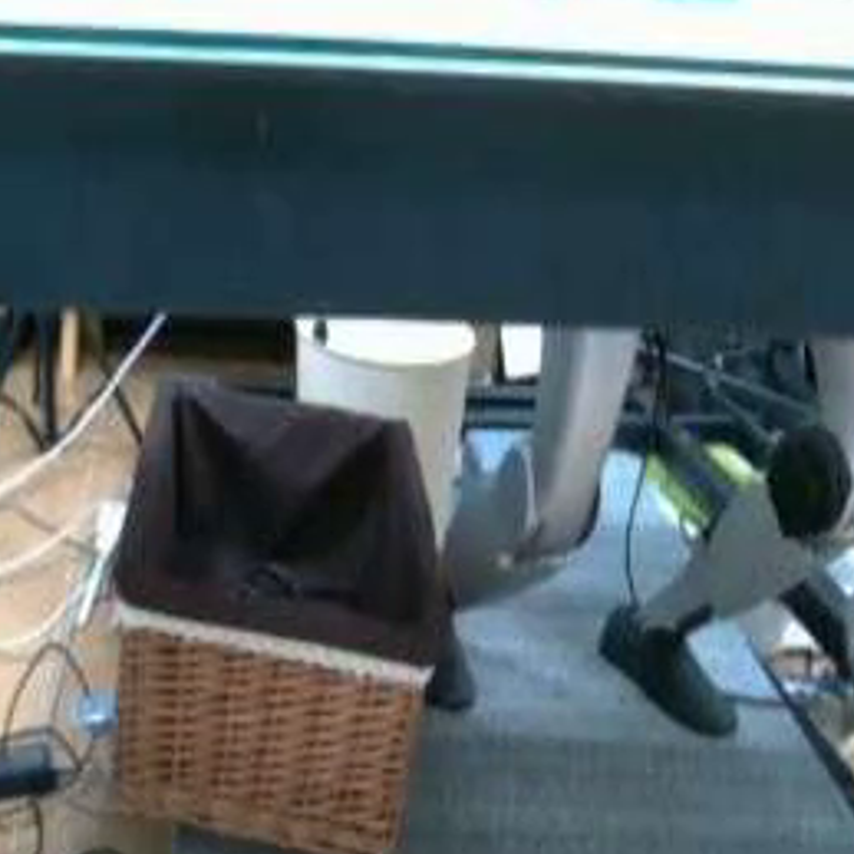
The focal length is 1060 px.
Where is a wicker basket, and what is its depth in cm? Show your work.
Location: (265, 740)
Endpoints: (121, 709), (405, 769)
Size in the image = √((405 - 121)² + (769 - 709)²) = 290 px
Real size ≈ 27.9 cm
Depth = focal length × real size / size in the image = 1060 × 27.9 / 290 = 102.0 cm
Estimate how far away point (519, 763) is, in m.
1.211
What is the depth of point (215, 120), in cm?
21.1
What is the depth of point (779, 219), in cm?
22.4
